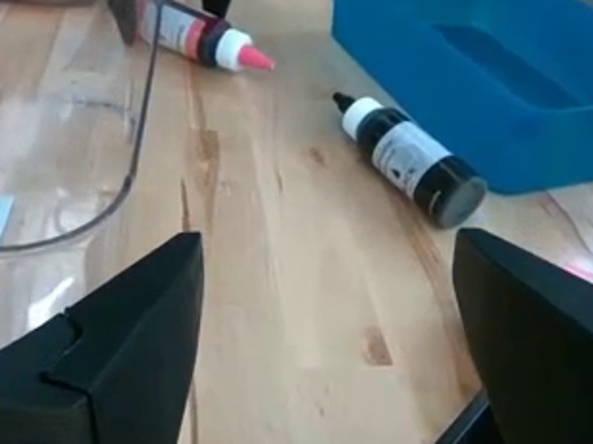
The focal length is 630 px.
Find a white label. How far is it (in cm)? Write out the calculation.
Pixel: (409, 150)
Endpoints: (387, 177), (427, 133)
Size in pixels = sqrt((427 - 387)^2 + (177 - 133)^2) = 59 px
Physical size: about 3.4 cm
Distance = focal length * physical size / size in pixels = 630 * 3.4 / 59 = 36.3 cm
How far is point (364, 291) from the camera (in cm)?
30.3
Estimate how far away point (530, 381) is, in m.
0.081
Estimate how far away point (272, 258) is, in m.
0.310
